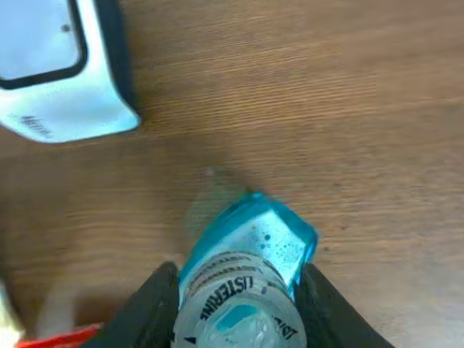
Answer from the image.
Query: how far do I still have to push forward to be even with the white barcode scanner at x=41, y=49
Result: ~15.7 cm
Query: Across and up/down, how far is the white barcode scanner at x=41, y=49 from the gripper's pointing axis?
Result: 12.6 cm to the left; 3.9 cm up
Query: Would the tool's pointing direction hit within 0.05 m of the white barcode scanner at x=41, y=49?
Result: no
